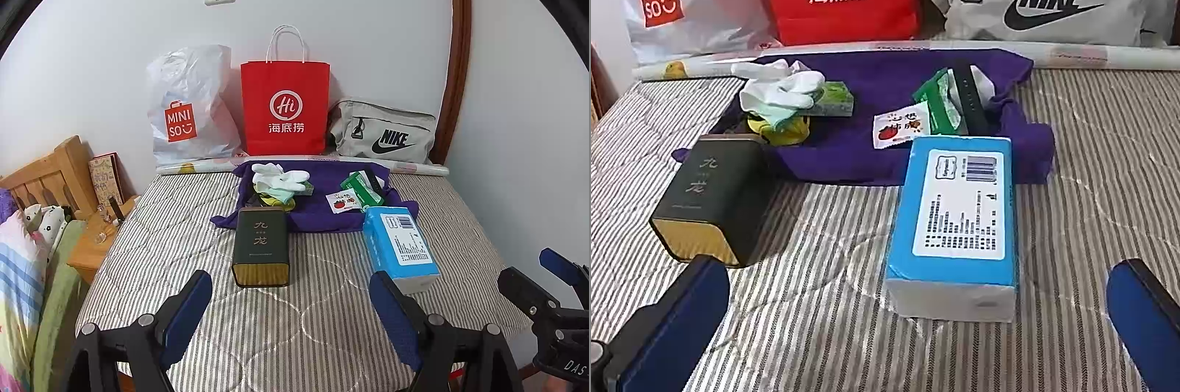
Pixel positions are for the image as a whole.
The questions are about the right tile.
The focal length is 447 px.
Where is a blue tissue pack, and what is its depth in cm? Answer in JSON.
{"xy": [961, 212], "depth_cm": 32.9}
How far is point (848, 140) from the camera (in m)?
0.489
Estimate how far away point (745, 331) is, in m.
0.317
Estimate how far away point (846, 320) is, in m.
0.323
